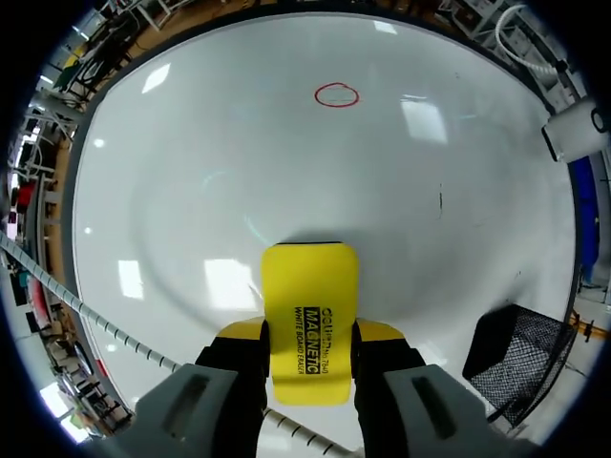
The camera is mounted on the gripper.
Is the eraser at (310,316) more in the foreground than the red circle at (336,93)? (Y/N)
Y.

